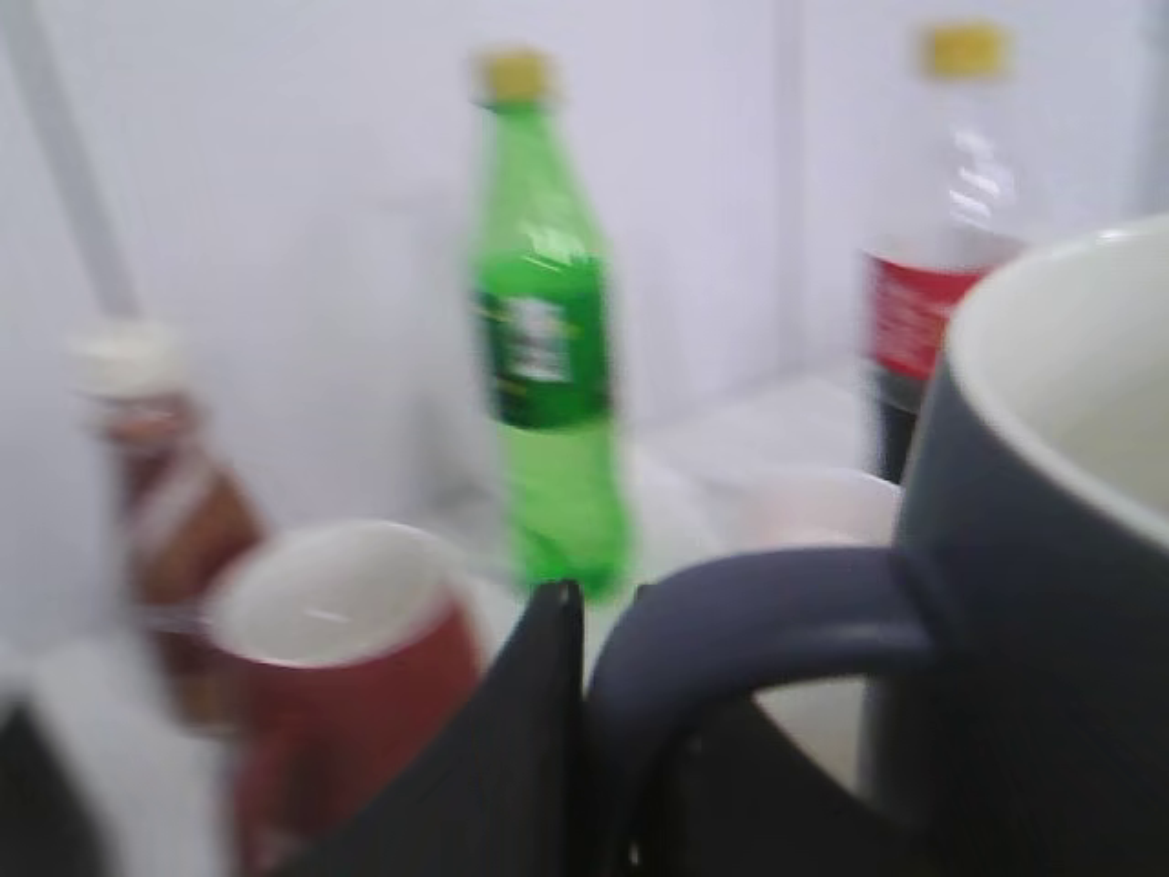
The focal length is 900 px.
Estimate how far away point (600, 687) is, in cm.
8.5
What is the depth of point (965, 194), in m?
0.404
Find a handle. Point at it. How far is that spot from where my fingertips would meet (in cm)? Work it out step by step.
Where the fingertips would meet: pixel (605, 673), depth ≈ 12.0 cm
Handle: pixel (737, 625), depth ≈ 7.7 cm
Ahead = object depth - fingertip depth = 7.7 - 12.0 = -4.3 cm
Right of the fingertips ≈ 1.0 cm
Down from the fingertips ≈ -1.7 cm
Straight-line distance = √(ahead² + right² + down²) = √((-4.3)² + 1.0² + (-1.7)²) = 4.7 cm
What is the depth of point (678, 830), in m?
0.067
